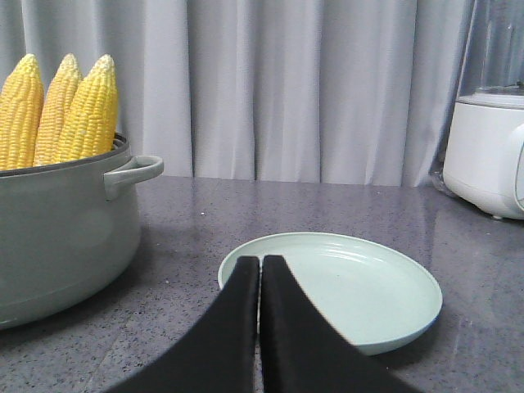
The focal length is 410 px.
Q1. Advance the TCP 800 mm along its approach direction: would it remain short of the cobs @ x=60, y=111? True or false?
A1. false

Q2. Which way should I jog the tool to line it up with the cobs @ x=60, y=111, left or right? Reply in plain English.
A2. From what I can see, left.

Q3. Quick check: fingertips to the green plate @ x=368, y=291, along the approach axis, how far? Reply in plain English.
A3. Still 223 mm.

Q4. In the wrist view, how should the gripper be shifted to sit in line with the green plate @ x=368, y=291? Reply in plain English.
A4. Go 103 mm right and 165 mm down.

